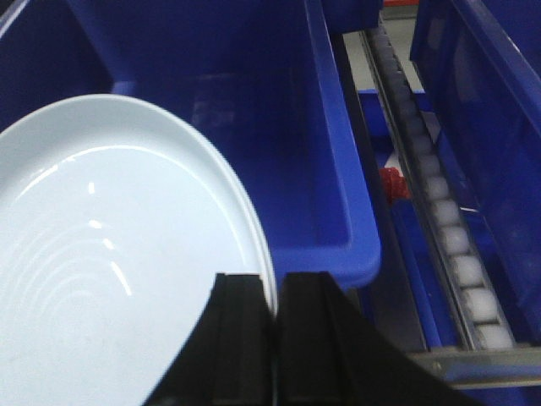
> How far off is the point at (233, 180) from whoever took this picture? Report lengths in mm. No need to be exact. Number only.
134
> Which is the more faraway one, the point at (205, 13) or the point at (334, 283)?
point at (205, 13)
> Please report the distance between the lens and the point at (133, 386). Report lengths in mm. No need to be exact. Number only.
146
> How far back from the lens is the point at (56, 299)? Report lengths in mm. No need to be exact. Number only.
167
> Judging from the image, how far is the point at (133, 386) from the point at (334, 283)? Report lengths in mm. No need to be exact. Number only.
88
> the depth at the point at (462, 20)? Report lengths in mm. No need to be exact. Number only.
450
